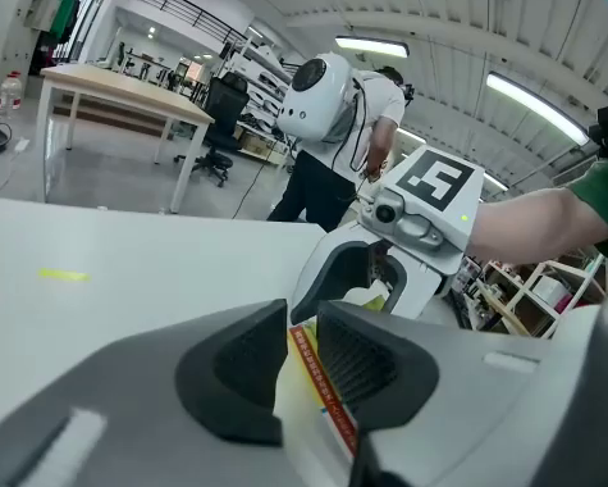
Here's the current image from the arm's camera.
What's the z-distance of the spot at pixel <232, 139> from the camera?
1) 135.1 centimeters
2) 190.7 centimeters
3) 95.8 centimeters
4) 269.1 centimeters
2
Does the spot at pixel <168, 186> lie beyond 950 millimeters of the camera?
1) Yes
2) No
1
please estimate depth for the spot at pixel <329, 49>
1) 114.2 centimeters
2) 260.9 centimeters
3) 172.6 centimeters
2
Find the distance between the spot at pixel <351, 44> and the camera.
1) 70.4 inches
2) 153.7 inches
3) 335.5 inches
1
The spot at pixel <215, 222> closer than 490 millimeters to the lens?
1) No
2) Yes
2
